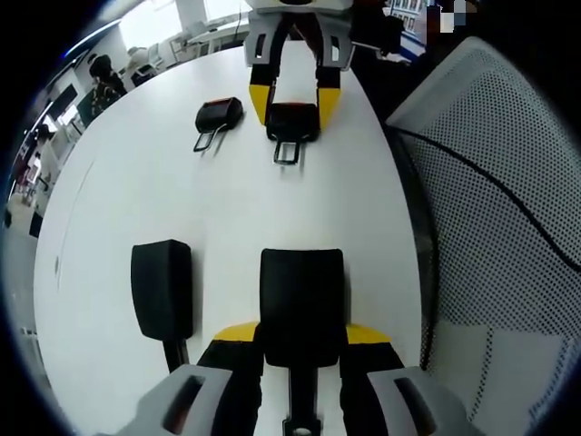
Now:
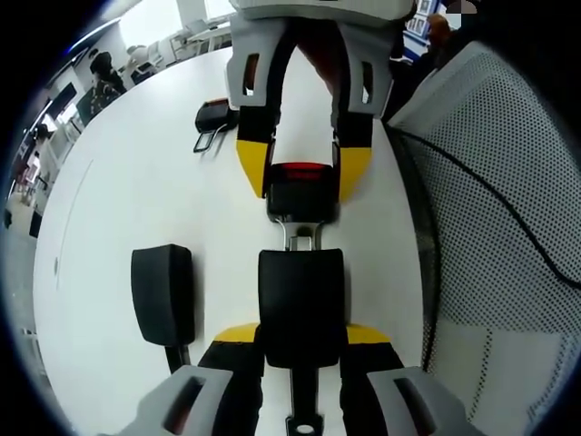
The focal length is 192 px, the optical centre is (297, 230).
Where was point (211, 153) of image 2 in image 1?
[212, 152]
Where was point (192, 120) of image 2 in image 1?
[192, 121]
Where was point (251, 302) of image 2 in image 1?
[249, 297]
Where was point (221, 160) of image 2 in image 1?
[221, 158]
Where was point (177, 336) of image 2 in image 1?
[175, 332]
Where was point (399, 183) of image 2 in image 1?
[397, 180]
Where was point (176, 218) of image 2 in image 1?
[176, 216]
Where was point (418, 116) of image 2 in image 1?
[415, 114]
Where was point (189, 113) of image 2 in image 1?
[189, 114]
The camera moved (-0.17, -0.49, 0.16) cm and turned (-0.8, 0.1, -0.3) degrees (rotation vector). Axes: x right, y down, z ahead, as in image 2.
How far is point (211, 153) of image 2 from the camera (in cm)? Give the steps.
In image 1: (212, 152)
Lens distortion: too large to triangulate
Depth by eye ~ 17.2 cm
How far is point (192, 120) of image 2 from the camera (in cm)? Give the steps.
In image 1: (192, 121)
Lens distortion: too large to triangulate
Depth by eye ~ 19.4 cm
